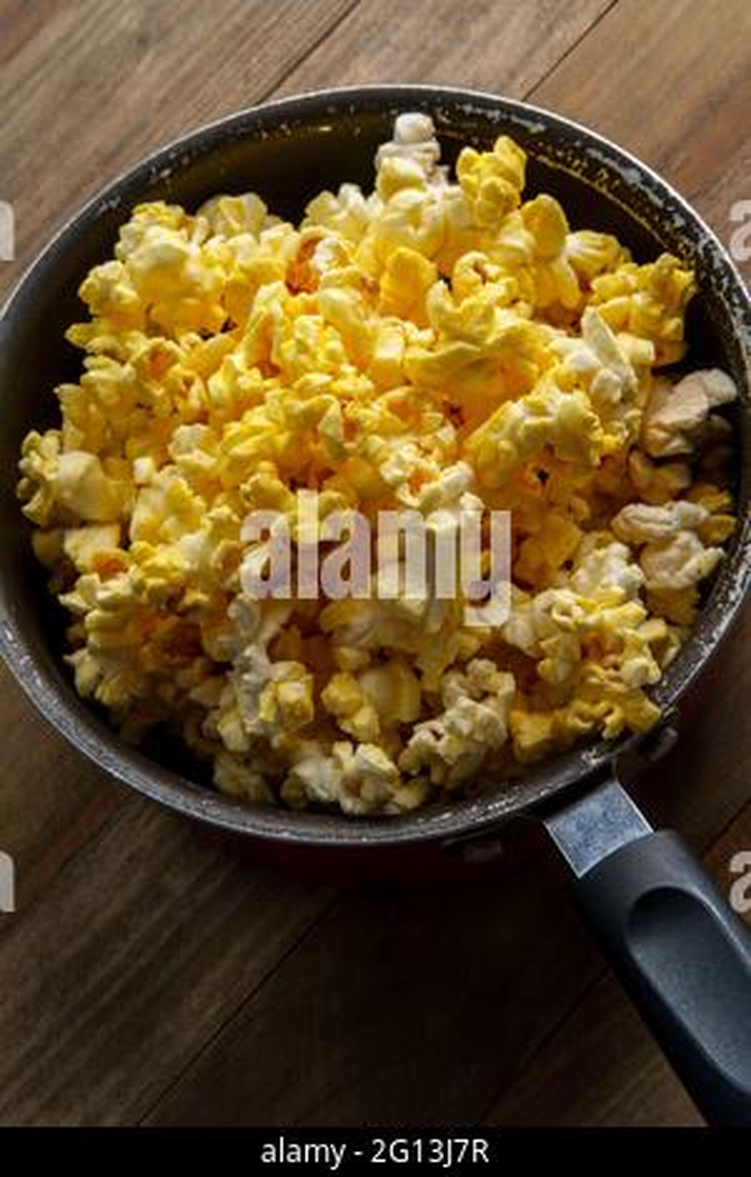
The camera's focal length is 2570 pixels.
The width across the buttered popcorn located at (x=371, y=426) works out to 17.5 cm.
